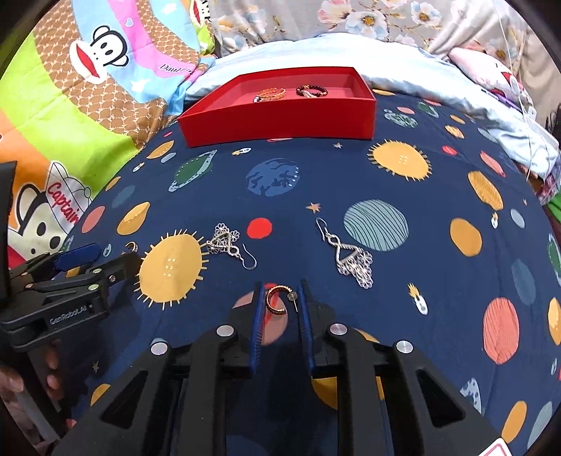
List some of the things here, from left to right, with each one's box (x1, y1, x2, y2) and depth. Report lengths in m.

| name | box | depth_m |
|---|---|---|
| red box | [178, 67, 376, 147] | 0.216 |
| silver dangle earring | [206, 223, 257, 270] | 0.160 |
| beaded bracelet | [253, 87, 286, 102] | 0.363 |
| beaded bracelet | [296, 85, 328, 98] | 0.356 |
| silver dangle earring | [316, 217, 373, 289] | 0.132 |

